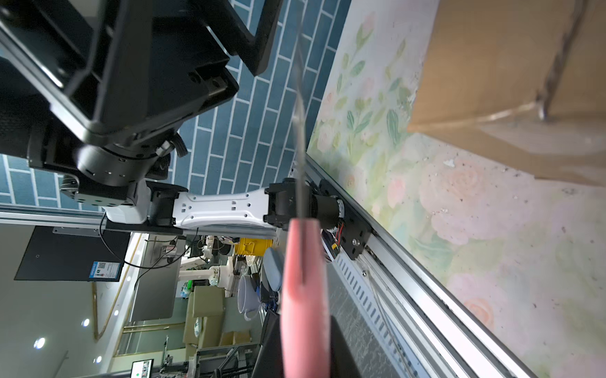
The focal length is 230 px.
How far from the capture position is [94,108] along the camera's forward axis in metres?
0.08

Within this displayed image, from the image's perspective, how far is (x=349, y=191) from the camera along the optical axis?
1.532 feet

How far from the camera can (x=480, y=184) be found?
0.26m

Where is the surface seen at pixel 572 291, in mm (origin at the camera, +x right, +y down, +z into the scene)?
(215, 76, 184)

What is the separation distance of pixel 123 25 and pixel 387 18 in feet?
1.60

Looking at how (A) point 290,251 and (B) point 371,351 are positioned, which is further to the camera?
(B) point 371,351

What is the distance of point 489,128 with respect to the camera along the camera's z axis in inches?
4.07

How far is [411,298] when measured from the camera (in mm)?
317

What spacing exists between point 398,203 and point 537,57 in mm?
280

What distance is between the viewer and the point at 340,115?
0.54 m

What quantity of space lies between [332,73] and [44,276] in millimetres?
944

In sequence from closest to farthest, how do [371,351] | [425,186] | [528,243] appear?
[528,243] → [425,186] → [371,351]

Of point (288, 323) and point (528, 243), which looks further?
point (528, 243)

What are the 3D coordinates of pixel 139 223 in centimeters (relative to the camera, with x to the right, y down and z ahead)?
(-27.9, 5.6, 39.6)

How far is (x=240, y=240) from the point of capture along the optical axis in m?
0.79

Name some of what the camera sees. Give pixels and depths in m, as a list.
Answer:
- pink utility knife (306,301): 0.064 m

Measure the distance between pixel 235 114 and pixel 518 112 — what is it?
2.055ft

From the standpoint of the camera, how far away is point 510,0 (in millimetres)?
99
